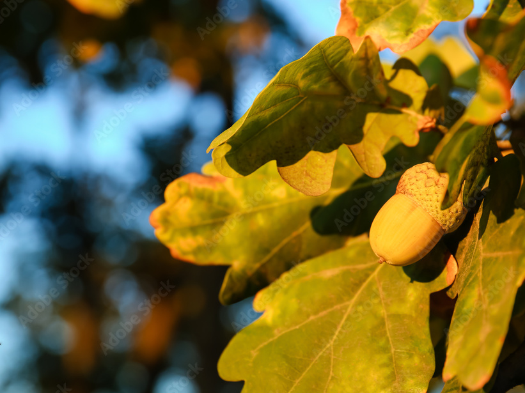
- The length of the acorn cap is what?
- 0.7 inches.
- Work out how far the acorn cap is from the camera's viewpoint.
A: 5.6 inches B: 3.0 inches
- A
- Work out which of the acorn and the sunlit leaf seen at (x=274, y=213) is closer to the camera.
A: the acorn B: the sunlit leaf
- A
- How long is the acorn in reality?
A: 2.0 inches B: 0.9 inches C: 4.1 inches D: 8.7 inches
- B
